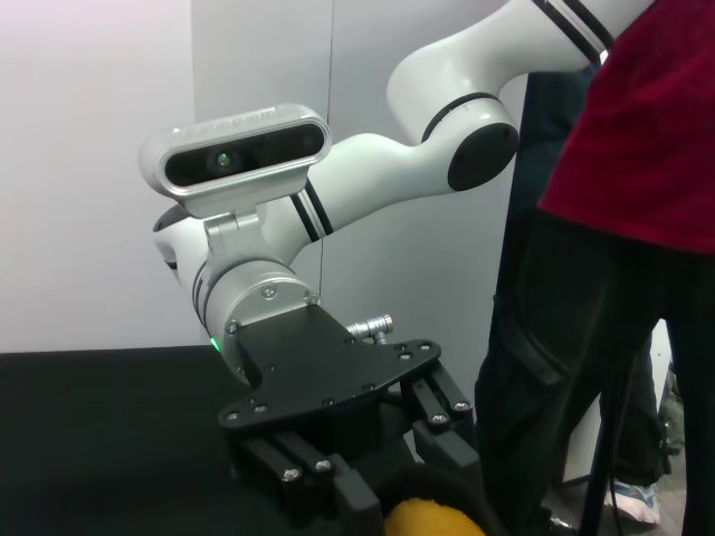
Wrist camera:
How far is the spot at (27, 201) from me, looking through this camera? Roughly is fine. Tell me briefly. 77 cm or so.
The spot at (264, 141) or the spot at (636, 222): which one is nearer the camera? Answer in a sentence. The spot at (264, 141) sits closer.
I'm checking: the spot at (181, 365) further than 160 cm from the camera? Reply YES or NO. NO
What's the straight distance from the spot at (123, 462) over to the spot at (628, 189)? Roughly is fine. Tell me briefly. 71 cm
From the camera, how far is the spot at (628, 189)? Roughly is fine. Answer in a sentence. That's 92 cm.
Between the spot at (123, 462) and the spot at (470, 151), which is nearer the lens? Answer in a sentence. The spot at (470, 151) sits closer.
